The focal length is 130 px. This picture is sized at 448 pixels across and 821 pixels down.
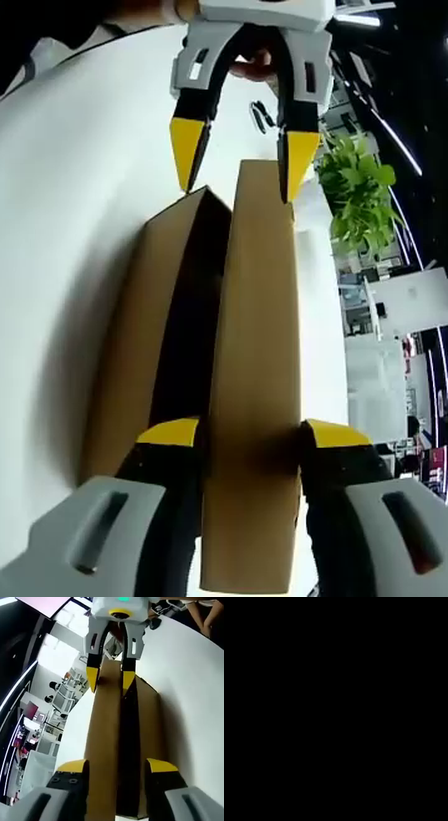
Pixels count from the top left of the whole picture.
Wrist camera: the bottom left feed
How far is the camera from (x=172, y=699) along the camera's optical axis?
0.28m

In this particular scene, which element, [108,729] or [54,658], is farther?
[54,658]

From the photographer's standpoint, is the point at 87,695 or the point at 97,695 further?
the point at 87,695

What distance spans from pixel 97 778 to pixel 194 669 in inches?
12.05

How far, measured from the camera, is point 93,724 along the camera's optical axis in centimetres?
15.4

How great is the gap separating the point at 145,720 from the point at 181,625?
1.368 ft

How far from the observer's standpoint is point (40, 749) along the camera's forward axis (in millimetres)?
1932

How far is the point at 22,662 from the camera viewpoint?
10.968 ft

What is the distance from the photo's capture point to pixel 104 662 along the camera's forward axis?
24.4 cm

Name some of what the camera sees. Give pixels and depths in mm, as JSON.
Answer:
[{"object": "white table", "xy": [211, 717], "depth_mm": 175}]

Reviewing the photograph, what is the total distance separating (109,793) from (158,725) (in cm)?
18.8

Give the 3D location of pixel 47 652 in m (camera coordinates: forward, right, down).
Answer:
(4.253, -2.661, -2.296)

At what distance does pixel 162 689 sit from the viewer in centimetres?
31.8

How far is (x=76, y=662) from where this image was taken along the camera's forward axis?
4578 mm

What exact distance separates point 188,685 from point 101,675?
0.20 m

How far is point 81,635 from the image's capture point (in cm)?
397.4

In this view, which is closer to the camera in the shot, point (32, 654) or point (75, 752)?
point (75, 752)

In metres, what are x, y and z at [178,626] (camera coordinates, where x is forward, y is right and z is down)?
(0.358, 0.259, -0.318)
